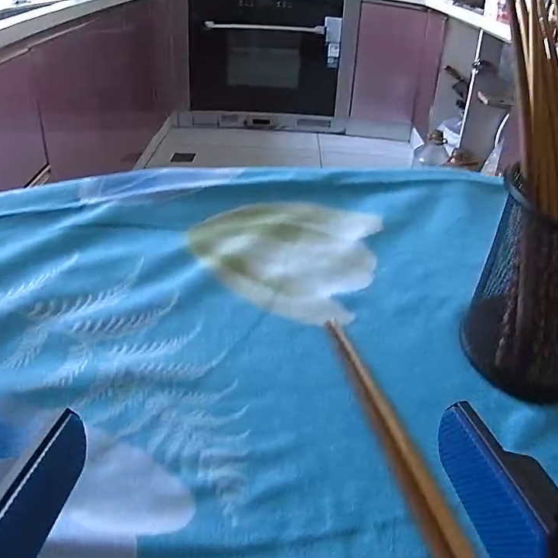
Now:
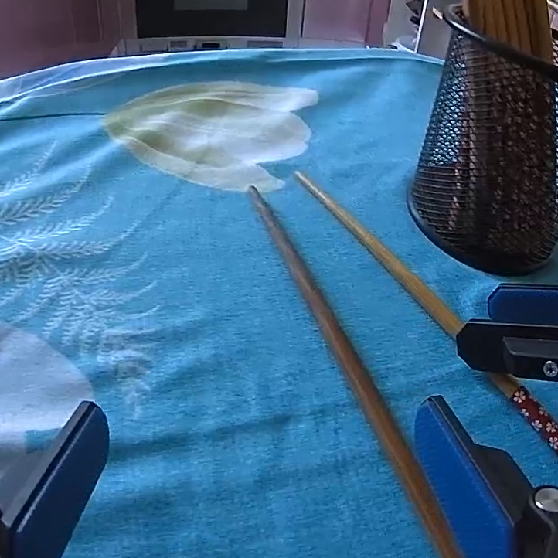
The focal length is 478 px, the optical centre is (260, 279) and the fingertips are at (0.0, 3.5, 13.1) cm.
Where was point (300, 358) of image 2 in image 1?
[367, 481]
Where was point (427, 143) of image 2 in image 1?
[480, 284]
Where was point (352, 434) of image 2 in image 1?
[406, 544]
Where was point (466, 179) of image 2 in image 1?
[513, 323]
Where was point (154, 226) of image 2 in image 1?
[241, 355]
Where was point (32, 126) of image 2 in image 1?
[116, 234]
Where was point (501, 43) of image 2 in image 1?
[553, 216]
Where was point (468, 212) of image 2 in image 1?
[513, 351]
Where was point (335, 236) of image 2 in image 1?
[398, 370]
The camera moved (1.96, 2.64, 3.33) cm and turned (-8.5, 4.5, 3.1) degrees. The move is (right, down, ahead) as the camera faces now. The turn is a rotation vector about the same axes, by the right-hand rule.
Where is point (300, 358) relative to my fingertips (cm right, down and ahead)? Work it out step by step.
In image 1: (367, 481)
Lens distortion: too large to triangulate
Depth ≈ 16.1 cm
Right of the camera = (x - centre x) × depth / focal length = (300 - 260) × 16.1 / 478 = 1.3 cm
Down from the camera = (y - centre y) × depth / focal length = (358 - 279) × 16.1 / 478 = 2.7 cm
From the fingertips = (right, down, depth) - fingertips = (1.3, 2.7, 16.1) - (0.0, 3.5, 13.1) = (1.3, -0.8, 3.0) cm
Is that point where the fingertips would close? no
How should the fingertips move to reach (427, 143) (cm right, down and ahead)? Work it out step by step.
In image 1: (480, 284)
Lens distortion: too large to triangulate
Depth ≈ 20.4 cm
Right of the camera ≈ 7.7 cm
Down from the camera ≈ -6.3 cm
From the fingertips = (right, down, depth) - fingertips = (7.7, -6.3, 20.4) - (0.0, 3.5, 13.1) = (7.7, -9.8, 7.3) cm
Is that point where the fingertips would close? no
